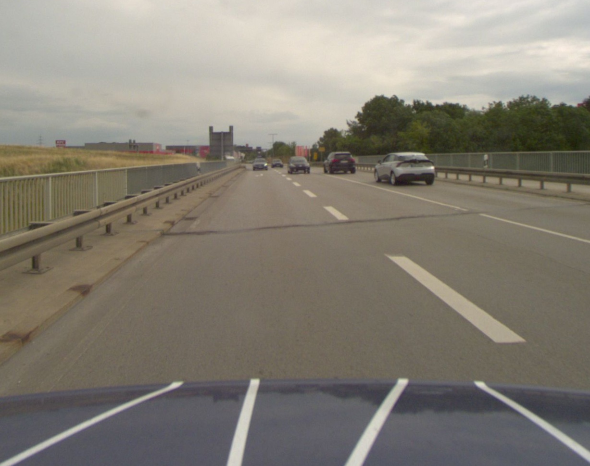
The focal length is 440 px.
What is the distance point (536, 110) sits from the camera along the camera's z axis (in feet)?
229

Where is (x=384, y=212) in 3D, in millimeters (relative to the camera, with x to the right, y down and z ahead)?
(2355, -578, 12072)

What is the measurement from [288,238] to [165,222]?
10.7 feet

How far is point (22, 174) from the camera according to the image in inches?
2280

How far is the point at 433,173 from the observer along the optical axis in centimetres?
1863

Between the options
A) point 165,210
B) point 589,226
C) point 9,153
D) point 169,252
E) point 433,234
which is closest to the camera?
point 169,252

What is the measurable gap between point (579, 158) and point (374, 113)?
6305 cm

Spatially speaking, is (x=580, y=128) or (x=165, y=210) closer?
(x=165, y=210)

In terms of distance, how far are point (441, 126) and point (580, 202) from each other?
54.8 meters

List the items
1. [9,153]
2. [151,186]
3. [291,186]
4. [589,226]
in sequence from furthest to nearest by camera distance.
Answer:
[9,153], [291,186], [151,186], [589,226]

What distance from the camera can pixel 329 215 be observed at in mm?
11781

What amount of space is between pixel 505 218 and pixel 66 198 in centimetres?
962

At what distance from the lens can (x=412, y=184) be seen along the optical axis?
2039 cm

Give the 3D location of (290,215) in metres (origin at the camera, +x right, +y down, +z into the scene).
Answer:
(-0.16, -0.48, 11.83)

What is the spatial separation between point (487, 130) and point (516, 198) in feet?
195

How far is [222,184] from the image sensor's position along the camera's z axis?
23199mm

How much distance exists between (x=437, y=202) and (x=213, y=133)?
181 ft

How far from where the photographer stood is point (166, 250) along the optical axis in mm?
7785

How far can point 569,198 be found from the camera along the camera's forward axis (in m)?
13.8

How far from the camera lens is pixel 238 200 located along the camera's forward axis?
1583cm

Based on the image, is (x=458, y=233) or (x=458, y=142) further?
(x=458, y=142)

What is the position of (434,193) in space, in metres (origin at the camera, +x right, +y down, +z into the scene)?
(5.08, -1.54, 16.73)

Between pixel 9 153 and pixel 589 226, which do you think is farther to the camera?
pixel 9 153
